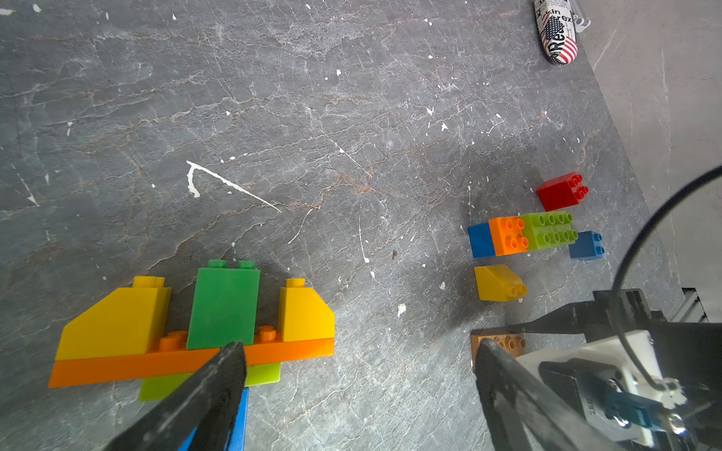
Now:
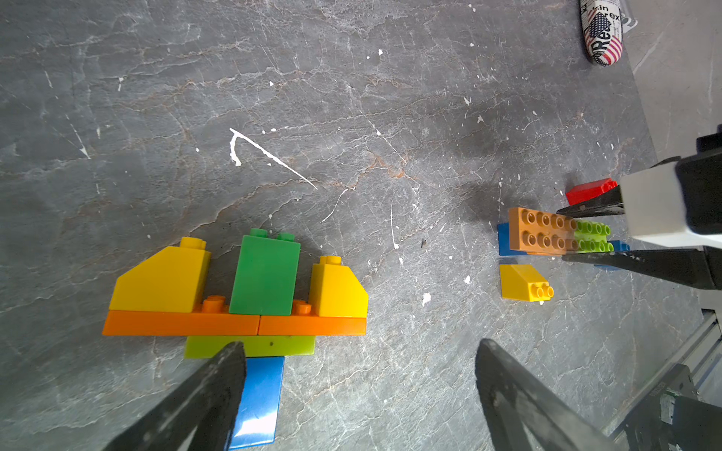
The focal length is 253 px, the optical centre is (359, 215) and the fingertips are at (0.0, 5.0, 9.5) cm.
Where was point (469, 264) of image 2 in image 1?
[443, 270]
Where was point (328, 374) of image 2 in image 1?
[303, 398]
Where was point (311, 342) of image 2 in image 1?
[276, 370]
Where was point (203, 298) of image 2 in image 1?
[161, 336]
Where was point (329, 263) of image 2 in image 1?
[292, 286]
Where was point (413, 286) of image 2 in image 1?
[387, 299]
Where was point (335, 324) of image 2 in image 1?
[301, 348]
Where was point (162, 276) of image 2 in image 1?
[113, 319]
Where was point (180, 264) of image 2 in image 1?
[132, 304]
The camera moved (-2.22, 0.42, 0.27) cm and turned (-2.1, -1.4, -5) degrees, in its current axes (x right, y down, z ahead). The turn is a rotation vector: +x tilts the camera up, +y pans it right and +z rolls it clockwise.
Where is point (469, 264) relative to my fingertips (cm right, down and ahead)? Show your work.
In image 1: (443, 270)
Lens distortion: small
Without the rotation = (443, 270) rotated by (2.1, 1.4, 5) degrees = (444, 268)
Disparity in x = 444 - 469 = -25 px
Pixels from centre = 444 - 359 = 85 px
Depth = (focal length * move right - pixels from centre * move ahead) / disparity = (253 * (-2.22) - 85 * 0.27) / (-25) = (-561.66 - 22.95) / (-25) = -584.61 / (-25) = 23.4 cm
Right of the camera ≈ 10.2 cm
Down from the camera ≈ 4.2 cm
Offset = (right, down, depth) - fingertips = (10.2, 4.2, 23.4) - (0.0, 5.0, 9.5) = (10.2, -0.8, 13.9) cm
Between the fingers? no
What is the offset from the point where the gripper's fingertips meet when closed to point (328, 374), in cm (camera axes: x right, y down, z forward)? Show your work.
In image 1: (303, 398)
Lens distortion: small
Without the rotation = (303, 398) rotated by (2.1, 1.4, 5) degrees = (296, 378)
Disparity in x = 296 - 328 = -32 px
Pixels from centre = 296 - 359 = -63 px
Depth = (focal length * move right - pixels from centre * move ahead) / disparity = (253 * (-2.22) - (-63) * 0.27) / (-32) = (-561.66 - (-17.01)) / (-32) = -544.65 / (-32) = 17.0 cm
Right of the camera ≈ -2.0 cm
Down from the camera ≈ 10.0 cm
Offset = (right, down, depth) - fingertips = (-2.0, 10.0, 17.0) - (0.0, 5.0, 9.5) = (-2.0, 5.0, 7.5) cm
Between the fingers? no
